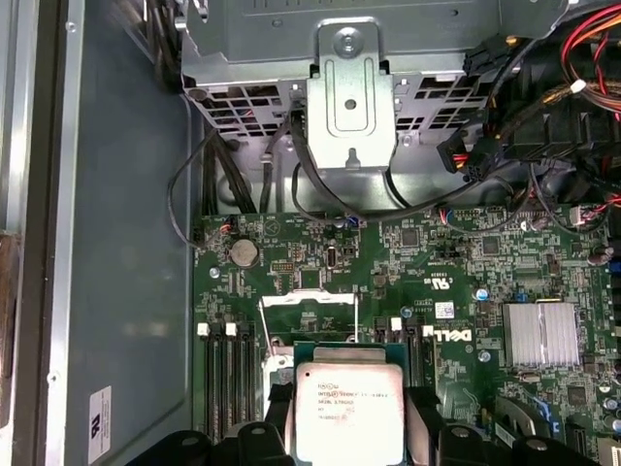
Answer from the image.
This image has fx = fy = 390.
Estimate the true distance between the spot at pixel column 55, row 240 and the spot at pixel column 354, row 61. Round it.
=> Approx. 17 cm.
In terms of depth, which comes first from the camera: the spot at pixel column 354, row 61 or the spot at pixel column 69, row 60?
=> The spot at pixel column 69, row 60.
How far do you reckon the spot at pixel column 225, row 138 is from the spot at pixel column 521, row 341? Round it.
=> Approx. 26 cm.
